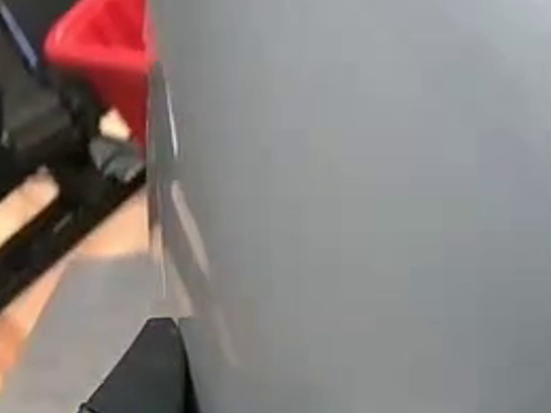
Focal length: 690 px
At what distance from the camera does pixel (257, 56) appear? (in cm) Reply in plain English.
Pixel (257, 56) has a depth from the camera of 7.1 cm.

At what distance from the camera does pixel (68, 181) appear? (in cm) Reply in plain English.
Pixel (68, 181) has a depth from the camera of 70.6 cm.

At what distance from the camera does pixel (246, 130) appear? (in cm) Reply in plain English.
Pixel (246, 130) has a depth from the camera of 7.0 cm.

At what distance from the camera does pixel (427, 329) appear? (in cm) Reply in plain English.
Pixel (427, 329) has a depth from the camera of 5.4 cm.

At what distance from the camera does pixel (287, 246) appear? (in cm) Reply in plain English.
Pixel (287, 246) has a depth from the camera of 6.4 cm.

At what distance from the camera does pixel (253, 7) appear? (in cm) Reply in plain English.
Pixel (253, 7) has a depth from the camera of 7.2 cm.

